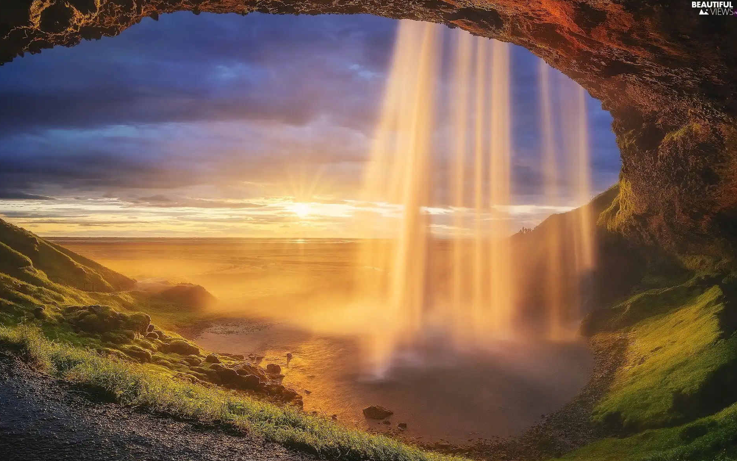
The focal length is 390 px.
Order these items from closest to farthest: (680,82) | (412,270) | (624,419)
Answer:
(680,82) → (624,419) → (412,270)

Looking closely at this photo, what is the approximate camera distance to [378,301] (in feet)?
204

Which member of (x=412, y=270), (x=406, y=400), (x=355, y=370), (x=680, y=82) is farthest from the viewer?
(x=412, y=270)

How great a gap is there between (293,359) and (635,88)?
30.8 metres

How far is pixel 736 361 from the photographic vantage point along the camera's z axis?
2058 centimetres

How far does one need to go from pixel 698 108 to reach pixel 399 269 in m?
57.9

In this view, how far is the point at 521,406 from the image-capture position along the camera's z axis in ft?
82.8

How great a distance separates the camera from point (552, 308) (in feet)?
153

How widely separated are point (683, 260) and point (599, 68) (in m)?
28.9

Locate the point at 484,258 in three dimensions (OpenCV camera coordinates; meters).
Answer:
(18.41, 4.46, 61.93)

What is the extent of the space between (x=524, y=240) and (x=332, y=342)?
3678 cm

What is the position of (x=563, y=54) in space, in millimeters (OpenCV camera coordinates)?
(8116, -7282, 16261)

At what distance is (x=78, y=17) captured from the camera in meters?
13.2

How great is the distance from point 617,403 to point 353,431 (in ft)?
54.9

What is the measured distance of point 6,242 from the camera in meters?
39.5

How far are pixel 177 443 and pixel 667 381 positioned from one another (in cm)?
2540

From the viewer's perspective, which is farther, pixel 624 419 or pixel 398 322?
pixel 398 322

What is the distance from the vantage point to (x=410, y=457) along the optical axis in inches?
464

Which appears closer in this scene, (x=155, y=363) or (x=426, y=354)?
(x=155, y=363)

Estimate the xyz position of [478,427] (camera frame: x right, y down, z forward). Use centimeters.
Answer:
(648, 1158, 2300)

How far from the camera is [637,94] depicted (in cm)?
2073

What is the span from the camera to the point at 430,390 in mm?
27467

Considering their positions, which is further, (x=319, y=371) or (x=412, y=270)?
(x=412, y=270)
